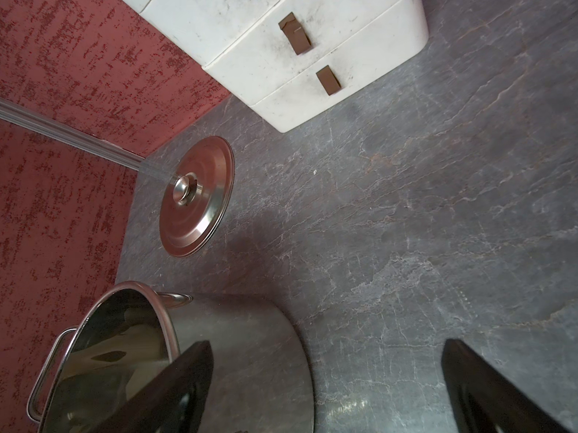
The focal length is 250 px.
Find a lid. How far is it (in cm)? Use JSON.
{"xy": [197, 194], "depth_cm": 52.2}
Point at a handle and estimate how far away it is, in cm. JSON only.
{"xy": [35, 415], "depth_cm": 28.1}
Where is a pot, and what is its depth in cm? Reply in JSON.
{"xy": [141, 325], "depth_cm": 32.8}
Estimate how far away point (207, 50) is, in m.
0.30
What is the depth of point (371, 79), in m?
0.36
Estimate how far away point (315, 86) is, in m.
0.36
